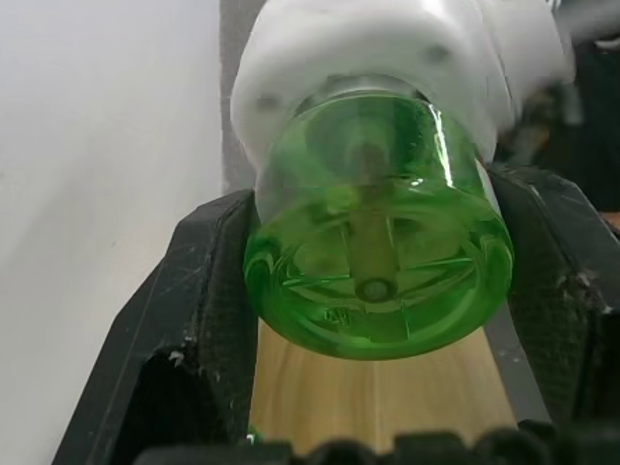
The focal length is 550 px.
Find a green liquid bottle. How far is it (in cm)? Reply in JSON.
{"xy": [377, 258], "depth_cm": 8.4}
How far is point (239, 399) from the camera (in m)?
0.075
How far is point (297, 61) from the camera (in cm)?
10.9
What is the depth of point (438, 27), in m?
0.108
